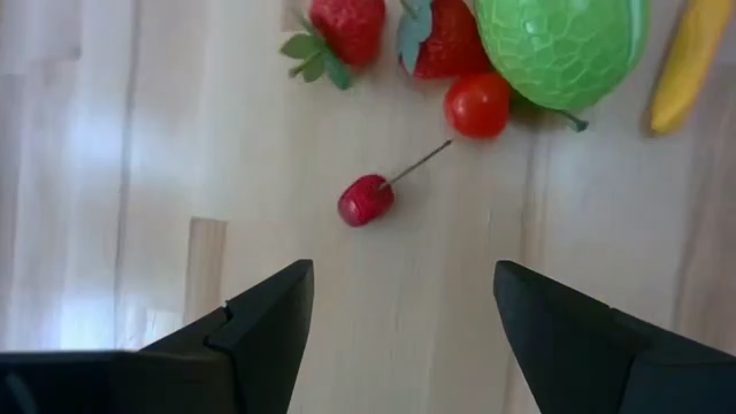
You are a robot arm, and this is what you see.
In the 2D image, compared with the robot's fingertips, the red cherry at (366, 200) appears higher.
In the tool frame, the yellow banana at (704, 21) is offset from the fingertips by 4.3 inches right, 2.9 inches up and 2.0 inches forward.
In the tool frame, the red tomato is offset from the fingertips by 1.2 inches right, 1.9 inches up and 1.9 inches forward.
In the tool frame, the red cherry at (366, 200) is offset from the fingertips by 0.5 inches left, 0.2 inches up and 2.0 inches forward.
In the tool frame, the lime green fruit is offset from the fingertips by 1.9 inches right, 2.5 inches up and 1.1 inches forward.
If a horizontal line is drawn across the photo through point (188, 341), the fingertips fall above it.
